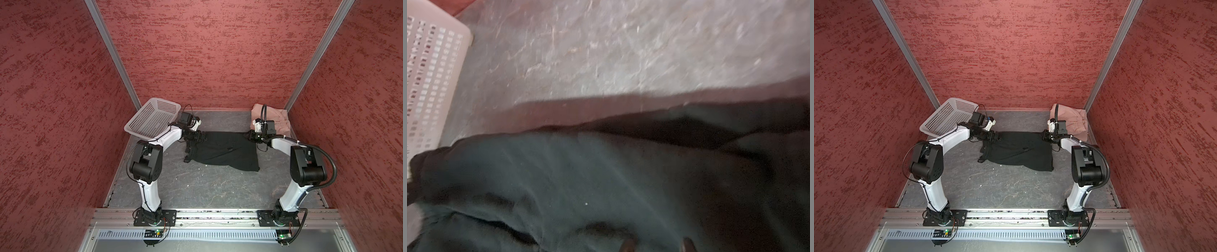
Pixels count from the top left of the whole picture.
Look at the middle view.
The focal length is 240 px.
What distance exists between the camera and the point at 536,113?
0.313 metres

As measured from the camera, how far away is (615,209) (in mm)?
176

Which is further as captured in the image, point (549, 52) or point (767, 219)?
point (549, 52)

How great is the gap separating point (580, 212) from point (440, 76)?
0.425 m

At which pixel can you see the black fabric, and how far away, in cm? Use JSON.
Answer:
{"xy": [572, 186], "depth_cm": 20.0}

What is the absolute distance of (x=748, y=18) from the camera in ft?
0.472

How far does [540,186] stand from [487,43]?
12.97 inches

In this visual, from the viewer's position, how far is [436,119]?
0.514 metres

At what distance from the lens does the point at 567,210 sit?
0.670ft

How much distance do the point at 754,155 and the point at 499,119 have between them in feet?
1.140

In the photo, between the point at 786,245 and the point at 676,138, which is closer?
the point at 786,245

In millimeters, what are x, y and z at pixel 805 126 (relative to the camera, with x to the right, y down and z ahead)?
(105, 1, 112)

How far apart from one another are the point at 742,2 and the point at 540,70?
246mm

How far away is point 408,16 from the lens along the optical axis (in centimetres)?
42.6

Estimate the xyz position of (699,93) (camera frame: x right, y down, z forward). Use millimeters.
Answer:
(65, -21, 163)

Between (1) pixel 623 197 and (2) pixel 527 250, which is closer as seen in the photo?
(1) pixel 623 197

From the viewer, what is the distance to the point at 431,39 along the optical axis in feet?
1.514

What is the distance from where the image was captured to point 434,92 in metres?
0.494
